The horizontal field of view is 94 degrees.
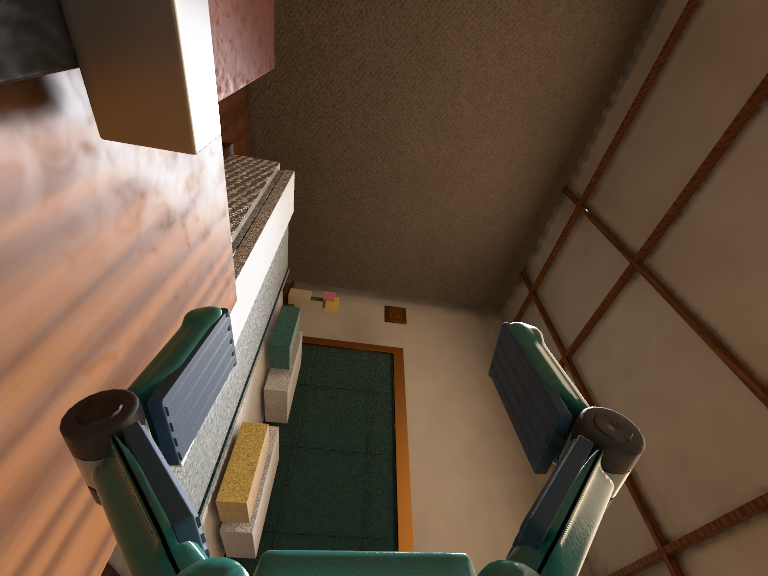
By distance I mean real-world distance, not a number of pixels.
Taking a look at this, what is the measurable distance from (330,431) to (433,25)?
3.167m

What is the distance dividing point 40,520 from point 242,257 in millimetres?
1350

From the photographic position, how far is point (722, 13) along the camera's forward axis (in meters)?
2.155

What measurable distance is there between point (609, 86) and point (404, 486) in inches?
137.60

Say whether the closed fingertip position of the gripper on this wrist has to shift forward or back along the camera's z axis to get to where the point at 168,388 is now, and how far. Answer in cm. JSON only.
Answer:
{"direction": "back", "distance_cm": 4.4}

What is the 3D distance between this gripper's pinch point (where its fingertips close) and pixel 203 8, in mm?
189

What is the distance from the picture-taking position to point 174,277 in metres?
0.338

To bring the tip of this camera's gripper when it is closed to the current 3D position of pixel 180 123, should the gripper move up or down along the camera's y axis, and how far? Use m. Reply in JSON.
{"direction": "up", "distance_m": 0.105}

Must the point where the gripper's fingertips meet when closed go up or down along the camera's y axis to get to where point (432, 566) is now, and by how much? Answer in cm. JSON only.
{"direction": "down", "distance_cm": 2.1}

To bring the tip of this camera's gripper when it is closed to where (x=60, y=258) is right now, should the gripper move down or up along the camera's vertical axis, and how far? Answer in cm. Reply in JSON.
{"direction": "up", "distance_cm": 3.6}

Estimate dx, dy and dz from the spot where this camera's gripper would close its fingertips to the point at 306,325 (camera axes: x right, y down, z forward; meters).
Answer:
(-0.830, 0.385, 3.768)

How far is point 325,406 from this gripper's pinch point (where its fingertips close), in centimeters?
303.0

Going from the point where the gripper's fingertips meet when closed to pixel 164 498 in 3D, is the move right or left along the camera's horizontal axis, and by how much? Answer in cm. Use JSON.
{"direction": "left", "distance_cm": 3.5}

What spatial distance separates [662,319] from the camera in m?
2.272

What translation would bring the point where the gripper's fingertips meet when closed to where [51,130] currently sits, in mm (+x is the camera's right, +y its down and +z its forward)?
(-163, -100, 49)

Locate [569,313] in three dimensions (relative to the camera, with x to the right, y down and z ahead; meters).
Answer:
(1.644, 0.226, 3.207)

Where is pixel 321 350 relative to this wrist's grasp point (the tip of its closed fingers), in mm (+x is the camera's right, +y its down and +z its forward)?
(-585, 572, 3289)

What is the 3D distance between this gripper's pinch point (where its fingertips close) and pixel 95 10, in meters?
0.188

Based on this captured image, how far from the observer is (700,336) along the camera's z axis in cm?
195.8

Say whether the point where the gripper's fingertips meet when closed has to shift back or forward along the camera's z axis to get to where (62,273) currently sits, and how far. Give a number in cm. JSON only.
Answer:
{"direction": "forward", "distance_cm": 6.9}
